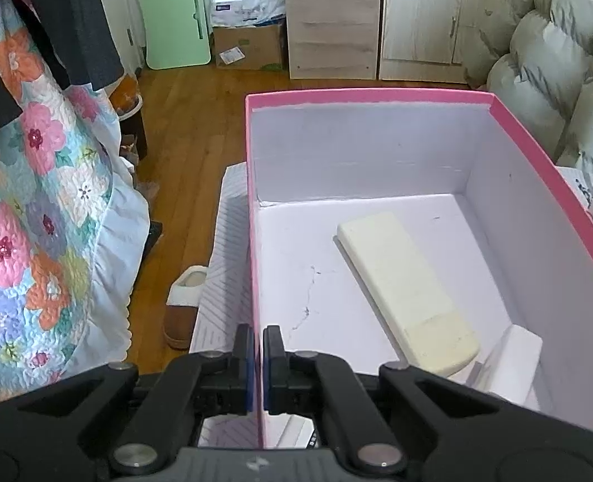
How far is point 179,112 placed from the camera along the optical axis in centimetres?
185.7

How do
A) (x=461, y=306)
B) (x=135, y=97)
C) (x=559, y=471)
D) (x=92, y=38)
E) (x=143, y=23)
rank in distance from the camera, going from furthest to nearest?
(x=143, y=23) → (x=135, y=97) → (x=92, y=38) → (x=461, y=306) → (x=559, y=471)

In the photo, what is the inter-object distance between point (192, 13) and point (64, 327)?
1877 millimetres

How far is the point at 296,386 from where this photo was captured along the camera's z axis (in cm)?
9.7

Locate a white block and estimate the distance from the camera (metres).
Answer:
(509, 367), 0.213 metres

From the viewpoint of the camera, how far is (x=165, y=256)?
1282 millimetres

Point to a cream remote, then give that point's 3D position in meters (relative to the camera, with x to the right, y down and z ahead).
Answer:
(403, 281), at (0.077, 0.028, 0.291)

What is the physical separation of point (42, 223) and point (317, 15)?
1.575 meters

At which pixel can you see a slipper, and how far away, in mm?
[183,306], 1116 mm

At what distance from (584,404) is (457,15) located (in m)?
2.009

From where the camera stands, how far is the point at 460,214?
36.2 centimetres

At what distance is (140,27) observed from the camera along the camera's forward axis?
2030mm

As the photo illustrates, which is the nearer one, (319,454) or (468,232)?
(319,454)

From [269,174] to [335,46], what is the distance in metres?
1.806

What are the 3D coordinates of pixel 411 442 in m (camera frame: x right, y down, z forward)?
(0.023, 0.039, 0.072)

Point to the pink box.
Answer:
(573,205)

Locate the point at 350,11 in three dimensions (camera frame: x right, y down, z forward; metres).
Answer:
(0.280, -1.078, 1.750)

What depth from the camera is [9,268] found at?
60.0 cm

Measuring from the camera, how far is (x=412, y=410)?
0.074 metres

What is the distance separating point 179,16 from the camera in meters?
2.000

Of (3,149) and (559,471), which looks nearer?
(559,471)
